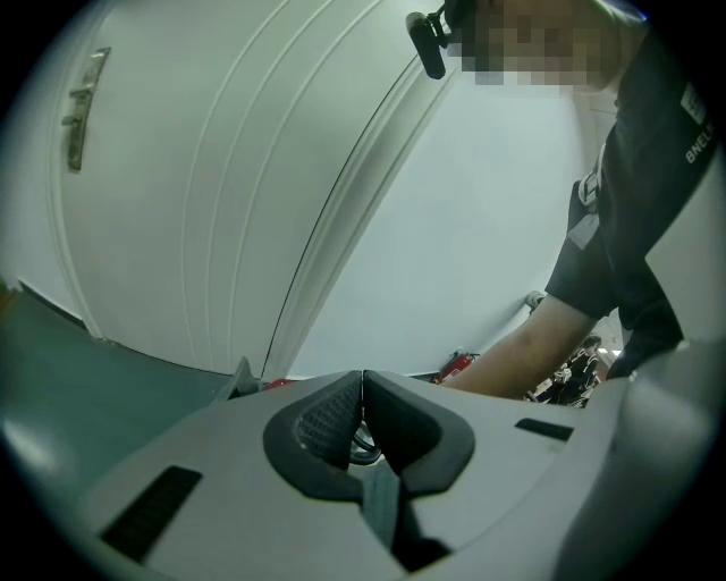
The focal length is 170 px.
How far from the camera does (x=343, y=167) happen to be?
0.334 m

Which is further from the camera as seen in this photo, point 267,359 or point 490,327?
point 490,327

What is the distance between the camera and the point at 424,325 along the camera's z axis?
2.624 ft

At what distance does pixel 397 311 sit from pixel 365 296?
0.172 m

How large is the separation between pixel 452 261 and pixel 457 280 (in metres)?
0.122

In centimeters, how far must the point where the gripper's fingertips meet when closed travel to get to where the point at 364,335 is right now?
63.2

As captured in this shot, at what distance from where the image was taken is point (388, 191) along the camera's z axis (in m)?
0.385

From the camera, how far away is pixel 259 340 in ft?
2.058

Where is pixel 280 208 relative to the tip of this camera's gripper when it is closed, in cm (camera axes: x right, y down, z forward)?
(-20.1, -24.4, 24.7)

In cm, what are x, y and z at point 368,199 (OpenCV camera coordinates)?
(1.2, -21.4, 37.8)

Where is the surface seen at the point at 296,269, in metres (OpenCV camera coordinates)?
(-0.191, -0.057, 0.471)

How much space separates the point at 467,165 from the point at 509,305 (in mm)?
1080

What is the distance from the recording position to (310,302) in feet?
1.762

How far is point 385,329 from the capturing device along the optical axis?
2.414ft

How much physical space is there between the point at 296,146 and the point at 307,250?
0.248 m

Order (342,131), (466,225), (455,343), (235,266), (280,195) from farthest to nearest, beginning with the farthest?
(455,343) → (466,225) → (235,266) → (280,195) → (342,131)

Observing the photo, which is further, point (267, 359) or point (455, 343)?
point (455, 343)

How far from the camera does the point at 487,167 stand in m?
0.393

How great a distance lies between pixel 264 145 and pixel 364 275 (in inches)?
16.57

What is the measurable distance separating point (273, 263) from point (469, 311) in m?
0.936

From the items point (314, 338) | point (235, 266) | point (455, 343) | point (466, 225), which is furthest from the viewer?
point (455, 343)

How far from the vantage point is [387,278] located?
0.557 meters

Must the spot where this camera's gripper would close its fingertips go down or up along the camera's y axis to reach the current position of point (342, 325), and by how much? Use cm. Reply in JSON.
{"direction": "down", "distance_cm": 8.4}

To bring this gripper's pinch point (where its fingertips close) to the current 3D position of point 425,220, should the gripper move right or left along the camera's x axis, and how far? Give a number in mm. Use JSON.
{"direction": "right", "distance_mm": 174}

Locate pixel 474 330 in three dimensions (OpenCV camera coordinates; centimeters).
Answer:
(76.1, 28.3, 103.3)

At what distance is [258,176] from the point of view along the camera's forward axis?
0.980 feet

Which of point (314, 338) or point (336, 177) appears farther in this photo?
point (314, 338)
